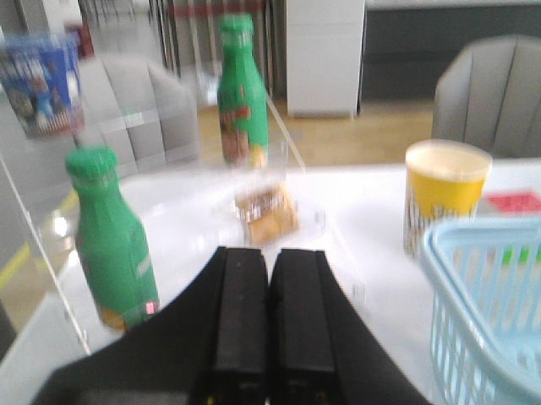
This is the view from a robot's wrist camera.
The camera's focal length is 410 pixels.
(1) Depth estimate for pixel (445, 237), please. No need to be exact.
Solution: 18 inches
(2) Pixel (211, 358) is less than 1.3 inches from camera, true?
Solution: no
(3) Could you figure out which of pixel (157, 340) and pixel (320, 283) is farther away?
Solution: pixel (320, 283)
(4) Which of pixel (201, 322) and pixel (468, 297) is at the greater distance from the camera?
Solution: pixel (468, 297)
